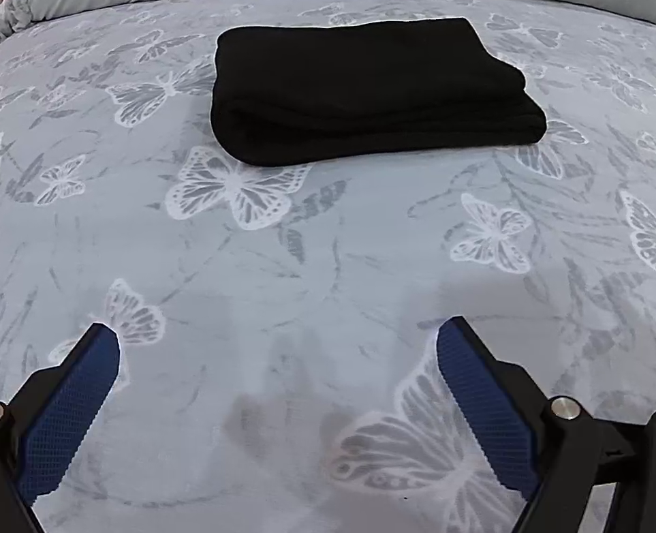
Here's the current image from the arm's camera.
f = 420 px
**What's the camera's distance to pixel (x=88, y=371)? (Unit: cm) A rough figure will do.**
Estimated at 9 cm.

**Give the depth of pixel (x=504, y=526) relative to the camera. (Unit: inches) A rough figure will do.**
6 in or so.

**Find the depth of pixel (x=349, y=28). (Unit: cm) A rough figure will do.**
Looks like 40 cm.

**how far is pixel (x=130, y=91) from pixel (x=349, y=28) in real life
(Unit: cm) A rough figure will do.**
27 cm

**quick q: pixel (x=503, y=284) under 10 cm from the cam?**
no

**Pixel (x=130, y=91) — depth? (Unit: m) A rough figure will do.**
Close to 0.43 m.

